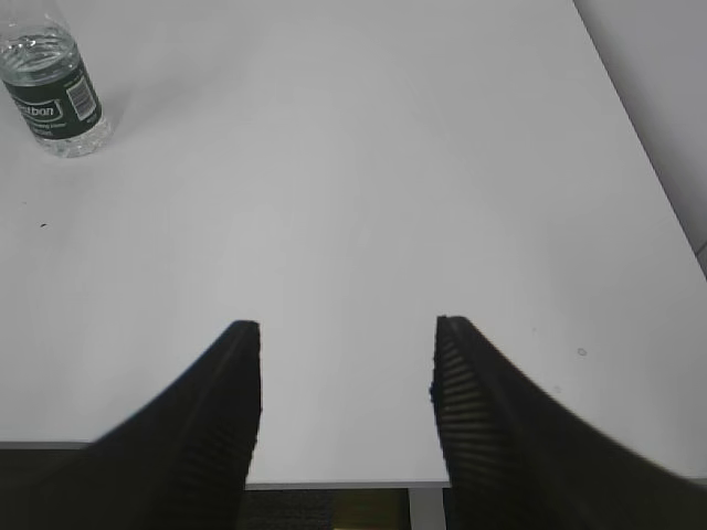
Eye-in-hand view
* **the bottle at [54, 93] lateral side:** Left.
* **the bottle at [54, 93] above/below tool axis (wrist cam):** 4 millimetres up.
